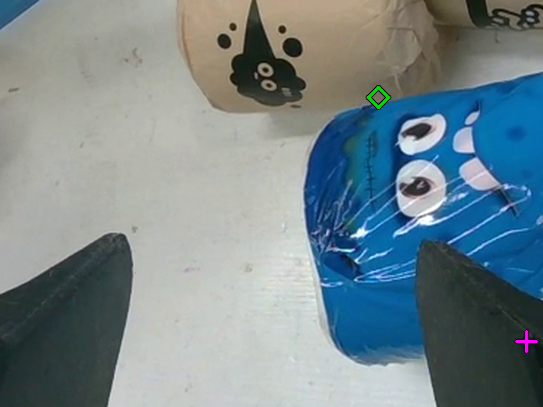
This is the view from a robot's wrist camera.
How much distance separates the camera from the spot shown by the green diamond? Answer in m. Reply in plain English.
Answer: The spot shown by the green diamond has a depth from the camera of 0.307 metres.
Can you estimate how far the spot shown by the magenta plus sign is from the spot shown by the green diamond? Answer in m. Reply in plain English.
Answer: In the real scene, the spot shown by the green diamond and the spot shown by the magenta plus sign are separated by 0.234 metres, point to point.
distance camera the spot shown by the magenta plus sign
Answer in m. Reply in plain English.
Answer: The spot shown by the magenta plus sign lies at roughly 0.085 metres from the camera.
